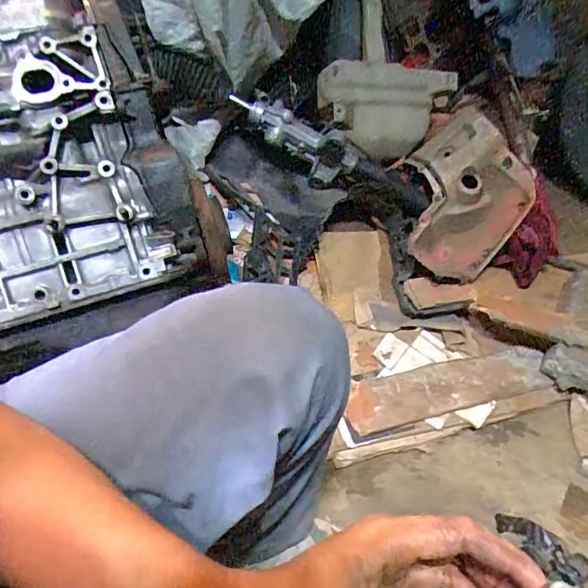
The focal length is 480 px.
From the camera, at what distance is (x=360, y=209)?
0.98m

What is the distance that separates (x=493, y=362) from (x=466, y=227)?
281mm

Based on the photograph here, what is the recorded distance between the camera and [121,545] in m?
0.25

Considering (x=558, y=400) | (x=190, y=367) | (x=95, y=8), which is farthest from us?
(x=558, y=400)

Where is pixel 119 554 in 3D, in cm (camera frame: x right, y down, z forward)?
(-8.8, 13.1, 24.2)

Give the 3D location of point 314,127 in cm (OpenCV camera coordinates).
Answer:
(3.8, -31.0, 89.4)

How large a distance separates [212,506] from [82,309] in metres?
0.43

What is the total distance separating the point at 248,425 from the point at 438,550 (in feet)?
0.40

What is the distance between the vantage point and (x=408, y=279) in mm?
976

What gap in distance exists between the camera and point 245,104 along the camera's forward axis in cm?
91.5

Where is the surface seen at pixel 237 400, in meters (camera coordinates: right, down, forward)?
(-0.035, 0.065, 0.292)

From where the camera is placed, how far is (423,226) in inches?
37.77

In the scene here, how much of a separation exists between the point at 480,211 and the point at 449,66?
0.29 metres

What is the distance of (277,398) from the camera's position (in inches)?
11.39

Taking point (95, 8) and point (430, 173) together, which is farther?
point (430, 173)

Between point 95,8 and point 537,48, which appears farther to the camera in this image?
point 537,48

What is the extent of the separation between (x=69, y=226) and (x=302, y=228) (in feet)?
1.50

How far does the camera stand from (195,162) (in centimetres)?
96.9

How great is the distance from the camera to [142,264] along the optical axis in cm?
66.6

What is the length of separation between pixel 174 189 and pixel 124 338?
15.40 inches

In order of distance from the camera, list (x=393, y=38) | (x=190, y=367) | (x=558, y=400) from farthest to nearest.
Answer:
(x=393, y=38) > (x=558, y=400) > (x=190, y=367)

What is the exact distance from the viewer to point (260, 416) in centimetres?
28.8
